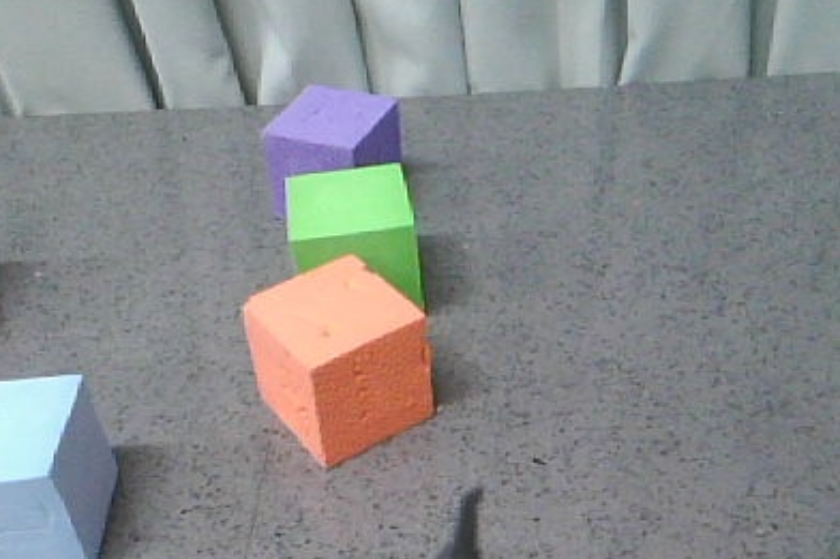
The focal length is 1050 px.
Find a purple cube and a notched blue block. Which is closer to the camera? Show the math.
Purple cube: pixel (331, 129), depth: about 59.2 cm
Notched blue block: pixel (3, 487), depth: about 40.2 cm
Depths: 40.2 < 59.2
Closer to the camera: notched blue block
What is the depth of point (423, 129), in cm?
70.9
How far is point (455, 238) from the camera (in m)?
0.606
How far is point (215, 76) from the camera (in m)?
0.743
